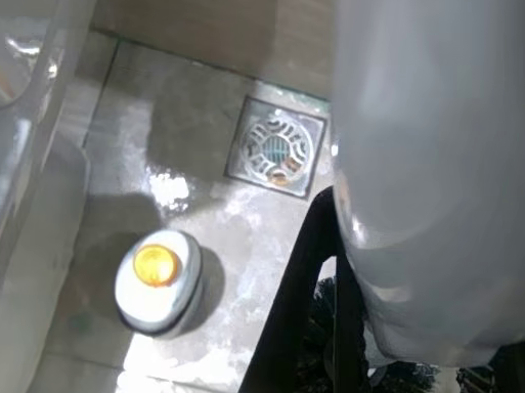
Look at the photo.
The physical width of the floor drain comes out to 9.6 cm.
The z-distance from the camera to the floor drain is 77.7 cm.
